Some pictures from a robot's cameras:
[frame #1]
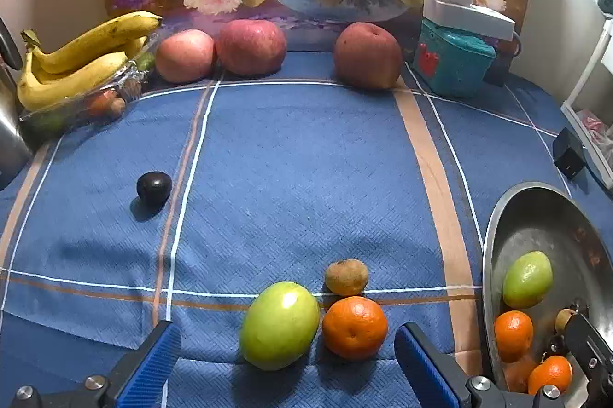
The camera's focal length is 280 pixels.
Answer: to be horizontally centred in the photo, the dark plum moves right.
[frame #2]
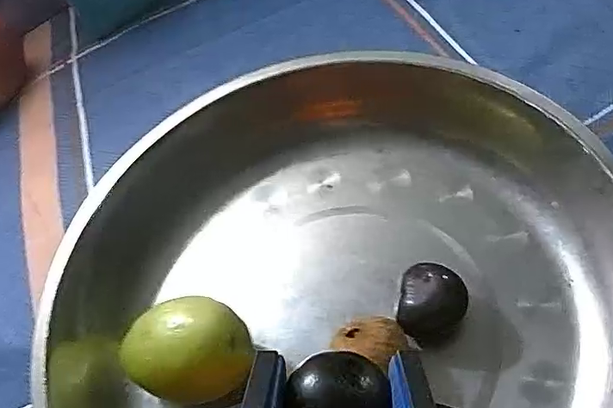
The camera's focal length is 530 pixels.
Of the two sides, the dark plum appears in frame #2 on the right.
